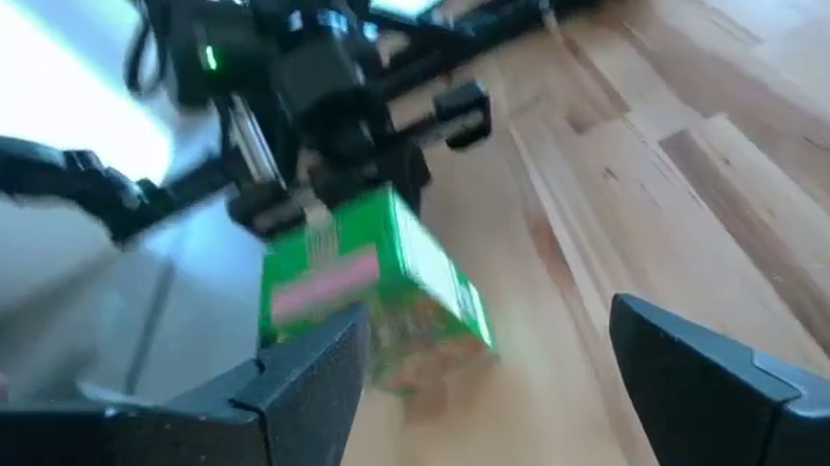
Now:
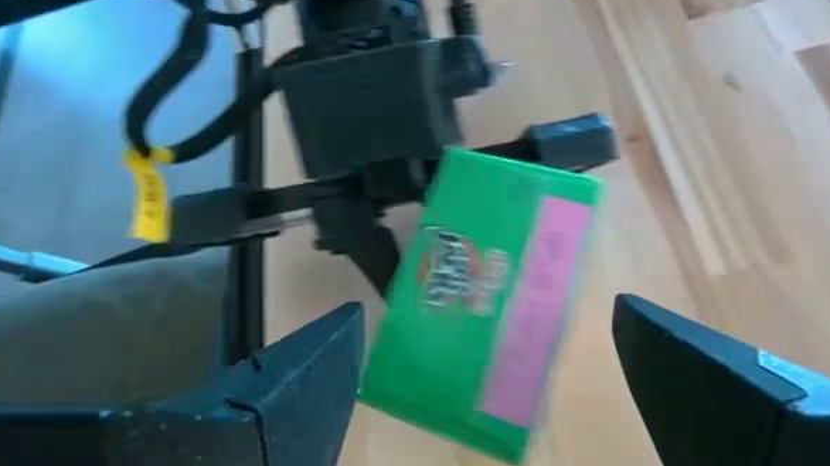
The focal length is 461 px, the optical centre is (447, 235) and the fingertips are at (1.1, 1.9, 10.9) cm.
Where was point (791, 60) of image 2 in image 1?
[655, 148]
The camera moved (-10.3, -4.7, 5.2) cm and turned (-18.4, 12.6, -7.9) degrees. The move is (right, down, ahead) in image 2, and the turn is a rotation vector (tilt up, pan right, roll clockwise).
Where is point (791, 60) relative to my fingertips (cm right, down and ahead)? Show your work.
In image 1: (655, 148)
Lens distortion: small
Corrected for the turn = (655, 148) rotated by (18.4, -12.6, 7.9) degrees = (578, 18)
Disparity in x = 578 - 791 = -213 px
Pixels from centre = 578 - 447 = 131 px
Depth = (focal length * move right - pixels from centre * move ahead) / disparity = (461 * (-10.3) - 131 * 5.2) / (-213) = (-4748.3 - 681.2) / (-213) = -5429.5 / (-213) = 25.5 cm
Right of the camera ≈ 19.3 cm
Down from the camera ≈ -9.8 cm
From the fingertips = (right, down, depth) - fingertips = (19.3, -9.8, 25.5) - (1.1, 1.9, 10.9) = (18.2, -11.7, 14.6) cm
Between the fingers? no
